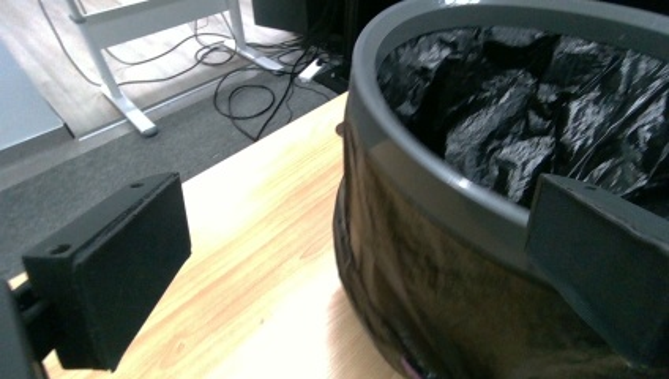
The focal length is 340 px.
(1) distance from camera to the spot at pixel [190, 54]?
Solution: 2047 mm
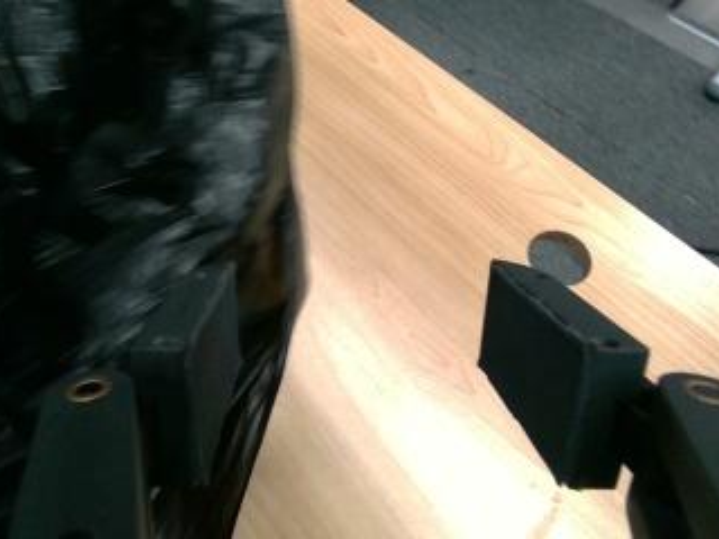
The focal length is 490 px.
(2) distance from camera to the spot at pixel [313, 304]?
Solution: 380 mm
